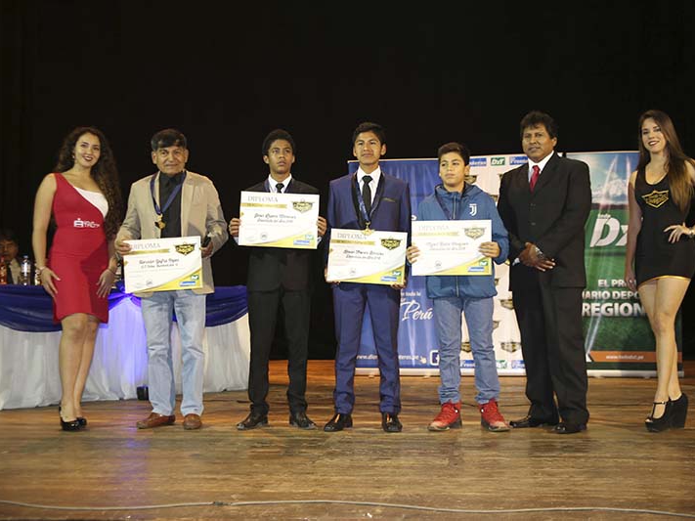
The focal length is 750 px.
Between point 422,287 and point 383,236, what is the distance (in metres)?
3.20

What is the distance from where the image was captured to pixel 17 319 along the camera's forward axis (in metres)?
5.01

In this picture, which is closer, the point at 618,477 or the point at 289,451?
the point at 618,477

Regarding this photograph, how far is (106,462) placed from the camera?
3287 millimetres

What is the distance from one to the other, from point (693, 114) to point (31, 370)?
7.21 m

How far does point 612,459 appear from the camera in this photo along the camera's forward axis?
326cm

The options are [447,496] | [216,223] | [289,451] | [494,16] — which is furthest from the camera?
[494,16]

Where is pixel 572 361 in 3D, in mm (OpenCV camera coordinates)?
(1201, 538, 3973)

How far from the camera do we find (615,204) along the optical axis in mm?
6965

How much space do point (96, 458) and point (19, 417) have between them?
1619 mm

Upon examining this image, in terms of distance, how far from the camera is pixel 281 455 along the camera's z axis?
3.39 m

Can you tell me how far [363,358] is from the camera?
23.8 ft

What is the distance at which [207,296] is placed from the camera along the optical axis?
5.80 meters

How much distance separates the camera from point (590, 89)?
8.24m

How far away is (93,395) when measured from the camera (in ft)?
18.3

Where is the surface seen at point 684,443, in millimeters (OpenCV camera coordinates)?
(1654, 896, 3642)

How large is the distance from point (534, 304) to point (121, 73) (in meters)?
6.54

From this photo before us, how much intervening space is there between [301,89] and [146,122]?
1.90 m

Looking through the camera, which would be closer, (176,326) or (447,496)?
(447,496)

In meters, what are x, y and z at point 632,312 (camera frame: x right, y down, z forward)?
(2.66, 0.48, 6.92)

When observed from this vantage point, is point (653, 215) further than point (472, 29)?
No

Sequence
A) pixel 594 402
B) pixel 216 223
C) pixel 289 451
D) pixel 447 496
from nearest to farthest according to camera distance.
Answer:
pixel 447 496 < pixel 289 451 < pixel 216 223 < pixel 594 402

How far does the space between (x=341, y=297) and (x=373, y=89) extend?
5.01m
